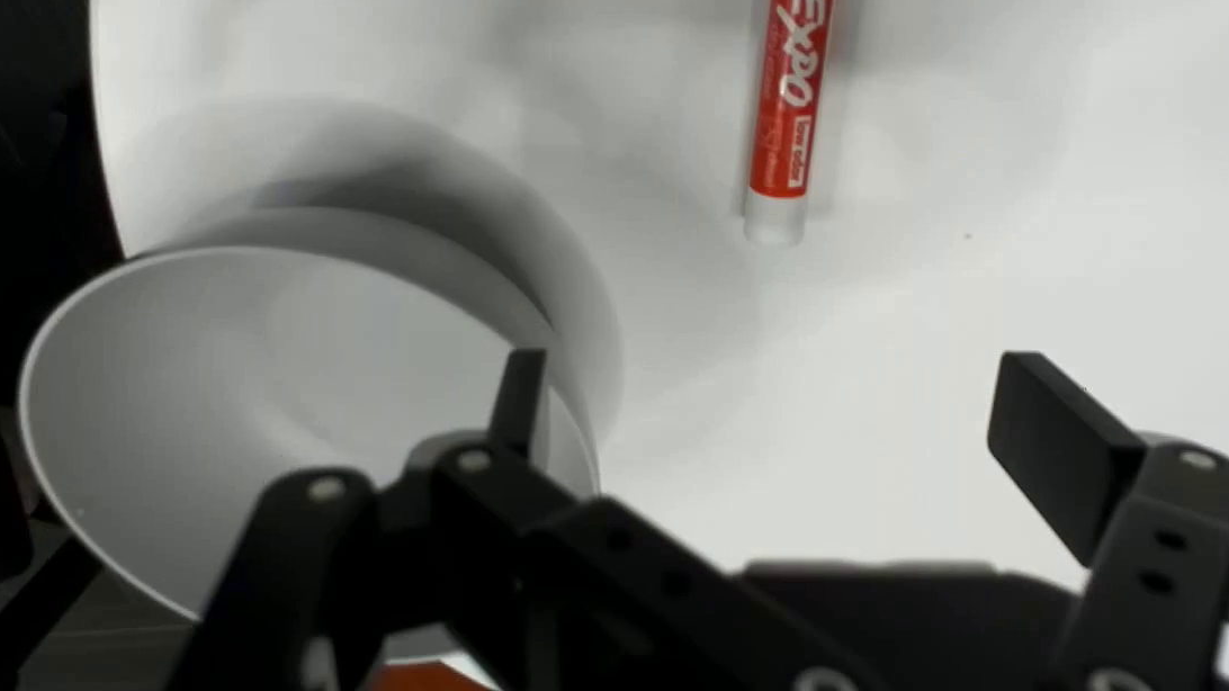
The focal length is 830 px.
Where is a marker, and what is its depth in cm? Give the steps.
Location: (804, 30)
Edges: (763, 55), (824, 64)
Span in the image = √((824 − 763)² + (64 − 55)²) = 62 px
Physical span ≈ 1.7 cm
Depth = focal length × physical span / span in the image = 830 × 1.7 / 62 = 22.8 cm
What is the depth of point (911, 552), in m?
0.34
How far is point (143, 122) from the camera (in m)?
0.26
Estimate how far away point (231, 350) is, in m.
0.29
